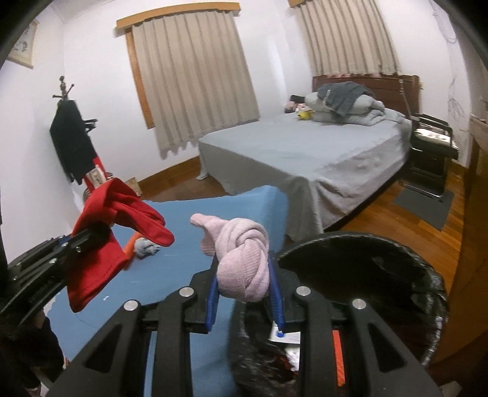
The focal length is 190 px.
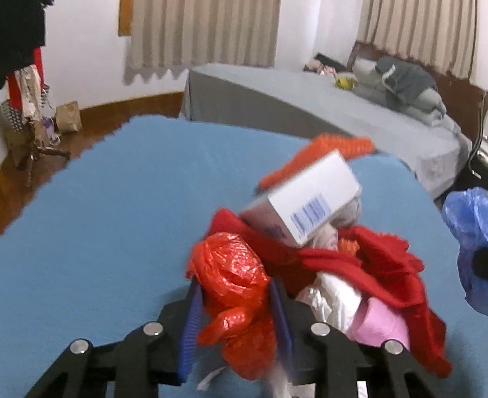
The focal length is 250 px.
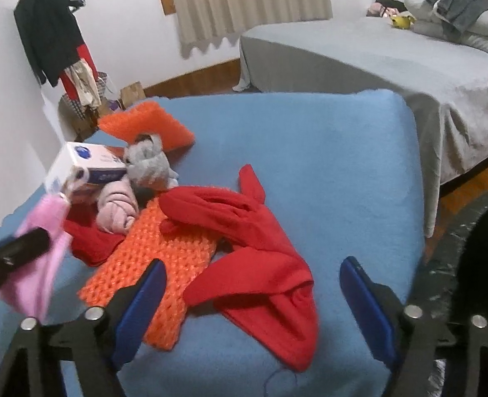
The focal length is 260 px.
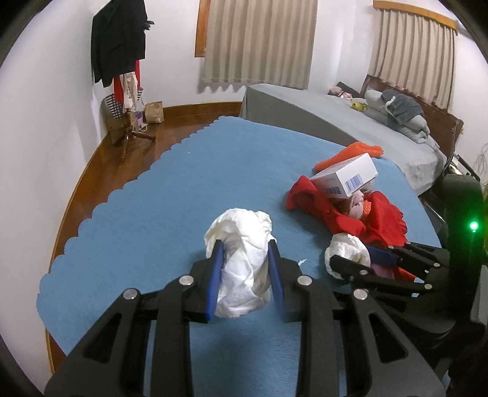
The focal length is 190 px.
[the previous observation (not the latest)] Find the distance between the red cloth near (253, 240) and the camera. The photo places the red cloth near (253, 240) at a depth of 0.169 metres.
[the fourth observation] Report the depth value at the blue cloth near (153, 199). The depth of the blue cloth near (153, 199) is 0.250 metres.
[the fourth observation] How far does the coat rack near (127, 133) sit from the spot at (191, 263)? A straight line from the spot at (191, 263) to the coat rack near (127, 133) would be 1.615 metres long.
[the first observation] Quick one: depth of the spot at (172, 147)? Measured from the camera, the spot at (172, 147) is 2.419 metres away.
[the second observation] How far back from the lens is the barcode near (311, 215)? The estimated depth of the barcode near (311, 215) from the camera is 0.128 metres.
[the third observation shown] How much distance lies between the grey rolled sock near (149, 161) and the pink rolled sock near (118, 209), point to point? The Euclidean distance from the grey rolled sock near (149, 161) to the pink rolled sock near (118, 209) measures 0.053 metres.
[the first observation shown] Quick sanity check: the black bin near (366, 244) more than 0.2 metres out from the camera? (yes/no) Yes.
